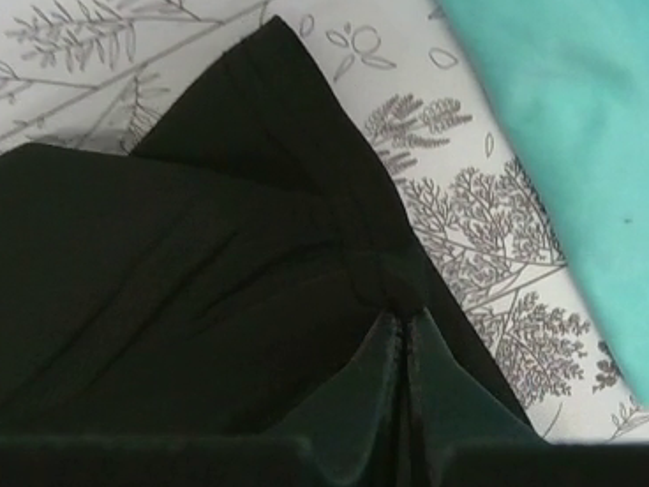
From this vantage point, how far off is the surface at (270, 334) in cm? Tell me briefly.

Looks like 23.9 cm.

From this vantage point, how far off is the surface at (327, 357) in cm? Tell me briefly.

Looks like 24.5 cm.

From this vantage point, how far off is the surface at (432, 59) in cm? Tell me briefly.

Looks like 20.7 cm.

